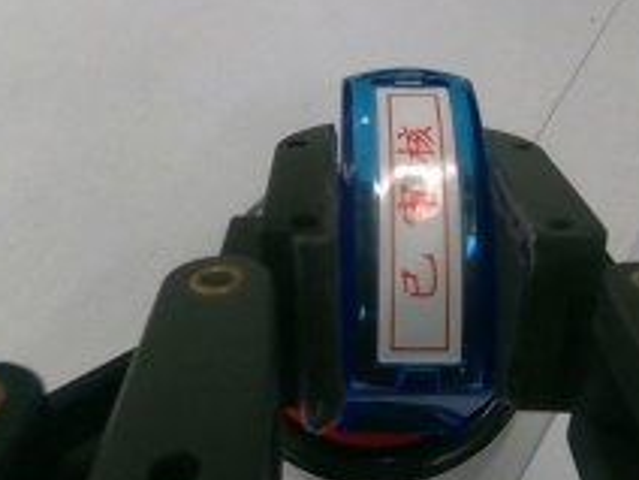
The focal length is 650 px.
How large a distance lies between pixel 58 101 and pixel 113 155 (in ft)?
0.070

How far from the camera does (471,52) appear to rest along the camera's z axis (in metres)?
0.171

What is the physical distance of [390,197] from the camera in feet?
0.322

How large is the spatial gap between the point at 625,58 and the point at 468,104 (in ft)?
0.303

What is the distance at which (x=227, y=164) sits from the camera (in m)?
0.158

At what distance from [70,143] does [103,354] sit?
5.3cm

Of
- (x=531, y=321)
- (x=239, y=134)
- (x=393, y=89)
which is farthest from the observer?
(x=239, y=134)

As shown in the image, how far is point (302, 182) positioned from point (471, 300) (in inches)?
1.20

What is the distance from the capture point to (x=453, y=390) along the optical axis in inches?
3.78

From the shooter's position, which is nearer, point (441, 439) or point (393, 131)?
point (393, 131)

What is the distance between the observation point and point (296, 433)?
0.400ft

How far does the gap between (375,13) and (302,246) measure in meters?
0.113

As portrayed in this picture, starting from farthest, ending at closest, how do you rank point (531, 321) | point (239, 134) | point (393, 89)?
point (239, 134) > point (393, 89) > point (531, 321)

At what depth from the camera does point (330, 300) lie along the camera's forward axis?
87 mm

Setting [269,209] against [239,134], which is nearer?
[269,209]

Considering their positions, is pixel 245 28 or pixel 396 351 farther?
pixel 245 28

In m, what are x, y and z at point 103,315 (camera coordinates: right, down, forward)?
(-0.047, 0.016, 0.144)

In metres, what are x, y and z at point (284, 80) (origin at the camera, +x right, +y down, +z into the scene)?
(-0.009, -0.041, 0.168)

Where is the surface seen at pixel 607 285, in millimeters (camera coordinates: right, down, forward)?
(35, 5, 77)

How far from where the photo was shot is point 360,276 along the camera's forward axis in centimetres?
9.7

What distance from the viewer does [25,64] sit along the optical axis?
169mm

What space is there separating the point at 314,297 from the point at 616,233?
0.322 ft

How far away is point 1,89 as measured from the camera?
166 millimetres
